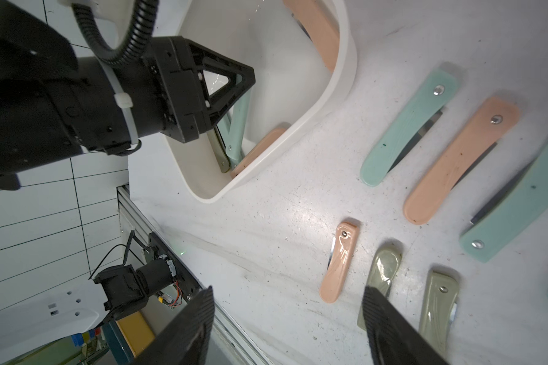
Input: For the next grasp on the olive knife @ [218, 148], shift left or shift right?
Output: left
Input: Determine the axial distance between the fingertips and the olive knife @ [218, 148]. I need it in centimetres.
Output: 22.4 centimetres
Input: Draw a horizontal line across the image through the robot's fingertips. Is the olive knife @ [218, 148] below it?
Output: no
